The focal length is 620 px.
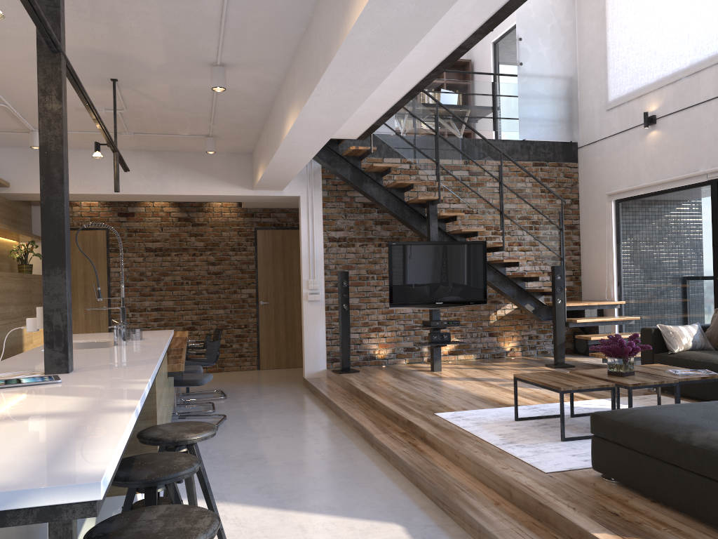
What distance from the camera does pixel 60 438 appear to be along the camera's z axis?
154 cm

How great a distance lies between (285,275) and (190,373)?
11.2ft

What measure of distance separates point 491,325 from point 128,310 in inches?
200

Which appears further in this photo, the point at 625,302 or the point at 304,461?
the point at 625,302

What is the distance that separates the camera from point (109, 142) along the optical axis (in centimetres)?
441

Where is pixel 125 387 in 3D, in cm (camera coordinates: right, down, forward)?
(-87, 40, 231)

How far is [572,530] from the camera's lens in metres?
2.72

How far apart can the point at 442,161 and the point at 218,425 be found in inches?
150

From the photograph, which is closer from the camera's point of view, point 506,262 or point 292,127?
point 292,127

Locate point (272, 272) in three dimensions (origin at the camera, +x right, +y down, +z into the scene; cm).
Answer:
(-130, -10, 935)

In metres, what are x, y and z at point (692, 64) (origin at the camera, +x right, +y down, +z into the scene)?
(3.58, -2.31, 6.68)

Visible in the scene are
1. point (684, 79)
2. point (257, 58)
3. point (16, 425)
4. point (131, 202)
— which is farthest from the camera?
point (131, 202)

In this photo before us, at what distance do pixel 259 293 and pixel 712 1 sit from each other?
6638 mm

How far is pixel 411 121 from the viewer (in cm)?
706

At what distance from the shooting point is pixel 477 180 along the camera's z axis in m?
7.26

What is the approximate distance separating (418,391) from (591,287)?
3715 mm

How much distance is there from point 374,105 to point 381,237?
2.56 meters

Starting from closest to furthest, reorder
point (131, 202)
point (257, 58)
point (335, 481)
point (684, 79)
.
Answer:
point (335, 481)
point (257, 58)
point (684, 79)
point (131, 202)

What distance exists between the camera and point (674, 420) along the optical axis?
9.67 ft

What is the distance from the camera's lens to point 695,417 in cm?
297

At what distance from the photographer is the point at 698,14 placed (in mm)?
6584

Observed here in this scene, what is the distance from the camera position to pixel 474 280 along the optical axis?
726 centimetres

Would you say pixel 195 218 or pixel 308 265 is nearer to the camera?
pixel 308 265
